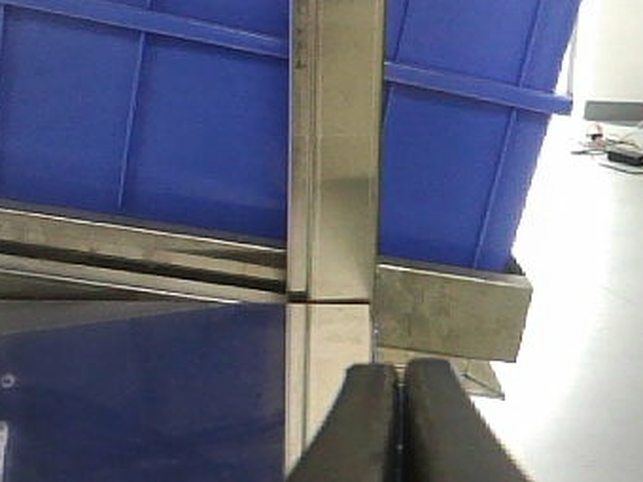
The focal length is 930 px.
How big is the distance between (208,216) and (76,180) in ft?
0.34

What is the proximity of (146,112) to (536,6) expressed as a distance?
0.31 metres

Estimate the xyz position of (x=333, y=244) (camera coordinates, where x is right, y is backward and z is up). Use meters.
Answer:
(0.009, -0.656, -0.003)

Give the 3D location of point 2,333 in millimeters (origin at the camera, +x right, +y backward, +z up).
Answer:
(-198, -610, -57)

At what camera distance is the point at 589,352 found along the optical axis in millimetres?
2472

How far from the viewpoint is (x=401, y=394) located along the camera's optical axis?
0.351ft

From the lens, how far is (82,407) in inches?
20.52

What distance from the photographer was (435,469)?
9.0cm

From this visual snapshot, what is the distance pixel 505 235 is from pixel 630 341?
1948 mm

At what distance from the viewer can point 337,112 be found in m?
0.63

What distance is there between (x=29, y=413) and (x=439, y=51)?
389mm

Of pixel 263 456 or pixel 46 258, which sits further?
pixel 46 258

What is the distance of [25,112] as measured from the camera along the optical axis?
0.72 meters

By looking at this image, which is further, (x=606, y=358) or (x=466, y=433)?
(x=606, y=358)

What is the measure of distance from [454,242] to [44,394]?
13.79 inches

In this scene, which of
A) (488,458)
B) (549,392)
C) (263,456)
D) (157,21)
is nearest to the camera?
(488,458)

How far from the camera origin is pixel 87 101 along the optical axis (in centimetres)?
71.8

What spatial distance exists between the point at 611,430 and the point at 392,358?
1.54 meters

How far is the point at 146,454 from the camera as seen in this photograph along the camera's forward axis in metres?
0.47

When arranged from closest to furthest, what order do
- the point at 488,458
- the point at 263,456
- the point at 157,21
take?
the point at 488,458 < the point at 263,456 < the point at 157,21

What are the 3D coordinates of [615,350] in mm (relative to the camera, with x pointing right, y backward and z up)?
(791, -2485, -297)

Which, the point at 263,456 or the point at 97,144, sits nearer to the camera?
the point at 263,456

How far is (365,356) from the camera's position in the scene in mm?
572
